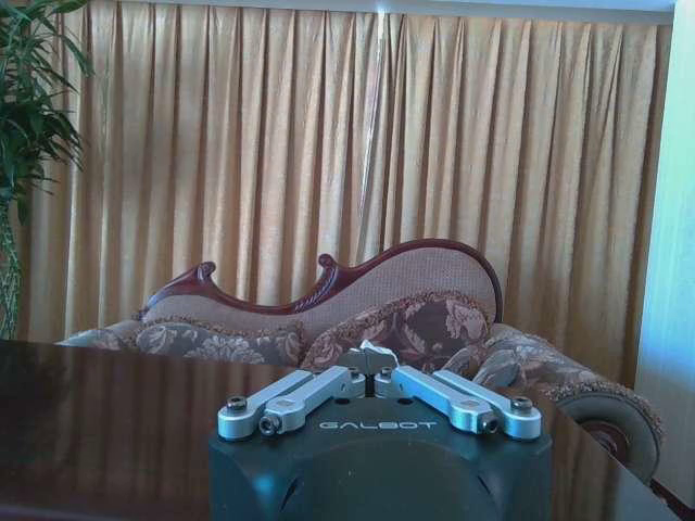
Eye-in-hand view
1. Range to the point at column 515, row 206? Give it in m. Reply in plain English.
Somewhere near 2.44 meters.
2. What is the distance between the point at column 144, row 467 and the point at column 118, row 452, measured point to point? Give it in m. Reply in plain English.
It's about 0.05 meters.
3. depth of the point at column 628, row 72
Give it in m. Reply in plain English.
I'd estimate 2.37 meters.
